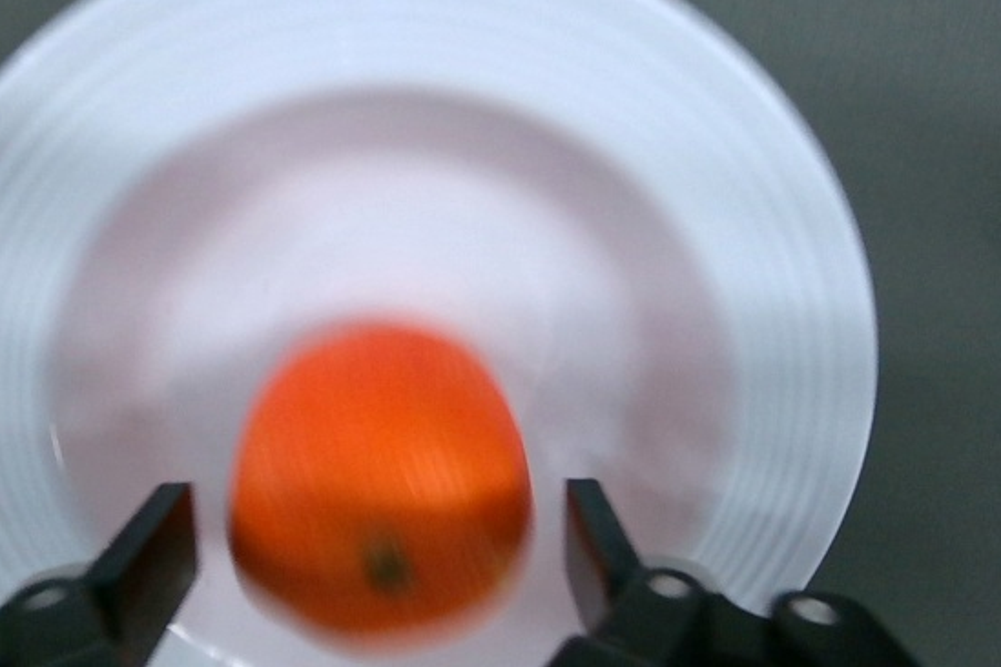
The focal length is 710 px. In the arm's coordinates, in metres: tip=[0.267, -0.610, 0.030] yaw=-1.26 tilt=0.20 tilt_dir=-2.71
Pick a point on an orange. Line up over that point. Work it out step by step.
Orange: pixel (380, 480)
Going straight down, the gripper lands at: (382, 533)
Error right in the picture ≈ 0.002 m
Error up in the picture ≈ 0.028 m
Picture right, in the arm's axes = (cos(yaw), sin(yaw)) = (cos(-1.26), sin(-1.26)) = (0.306, -0.952)
Picture up, in the arm's axes = (-sin(yaw), cos(yaw)) = (0.952, 0.306)
Move = error right × picture right + error up × picture up = 0.002 × (0.306, -0.952) + 0.028 × (0.952, 0.306) = (0.027, 0.007) m
Goal = tip + move = (0.267, -0.610) + (0.027, 0.007) = (0.294, -0.603) m
Distance to move = √(0.027² + 0.007²) = 0.028 m
Lined up to begin with (within 0.02 m)? 0.028 ≥ 0.02, so no
